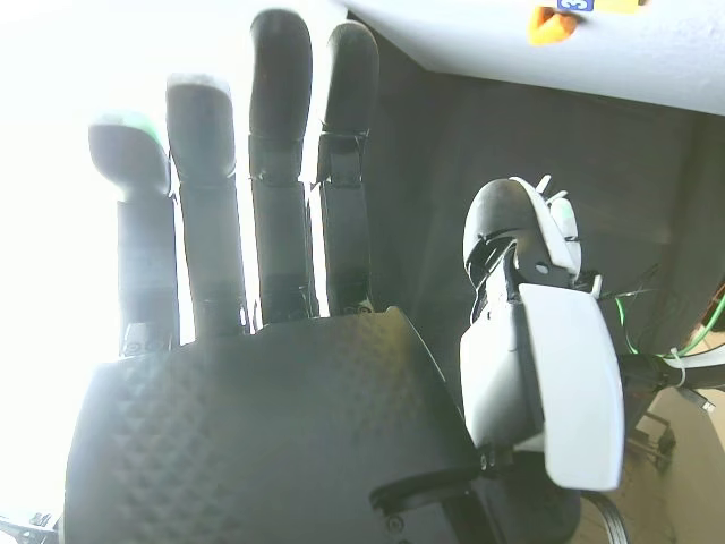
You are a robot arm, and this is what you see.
**Question:** is the point at (605,109) nearer to camera compared to the point at (164,32)
**Answer:** Nope.

**Question:** farther from camera: the point at (519,139) than the point at (20,49)?
**Answer:** Yep.

**Question:** Please tell me the depth of the point at (627,51) as seen from the camera. Report lengths in centimetres.
**Answer:** 42.3 cm.

**Question:** Check the photo: how much farther is the point at (614,109) than the point at (73,31) (centimetres)?
**Answer:** 37.9 cm.

